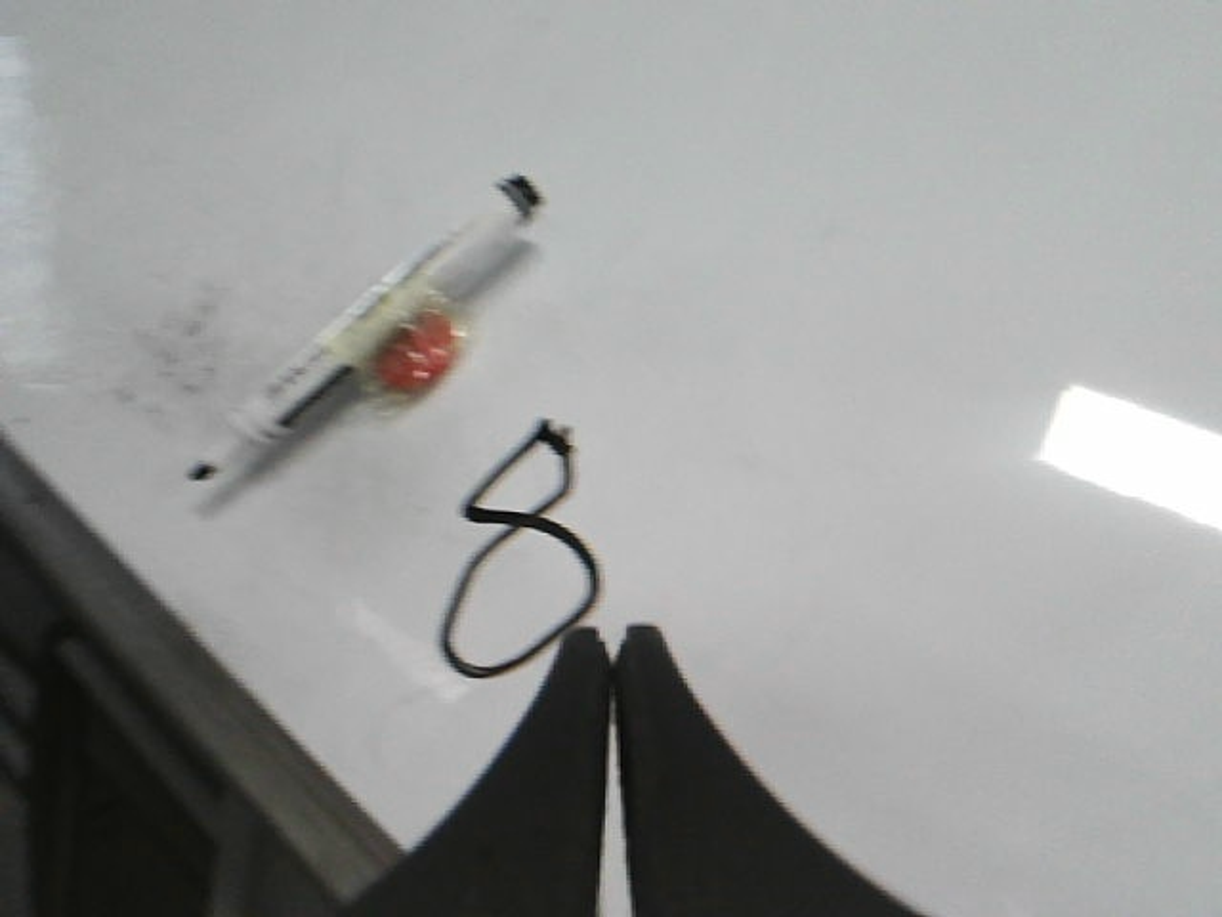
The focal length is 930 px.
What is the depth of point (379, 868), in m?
0.234
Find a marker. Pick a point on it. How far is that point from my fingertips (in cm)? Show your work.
Where the fingertips would meet: pixel (624, 692), depth ≈ 11.7 cm
Marker: pixel (455, 266), depth ≈ 31.5 cm
Ahead = object depth - fingertip depth = 31.5 - 11.7 = 19.8 cm
Right of the fingertips ≈ -5.6 cm
Down from the fingertips ≈ -9.0 cm
Straight-line distance = √(ahead² + right² + down²) = √(19.8² + (-5.6)² + (-9.0)²) = 22.5 cm
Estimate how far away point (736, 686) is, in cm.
22.9
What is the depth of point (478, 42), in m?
0.370
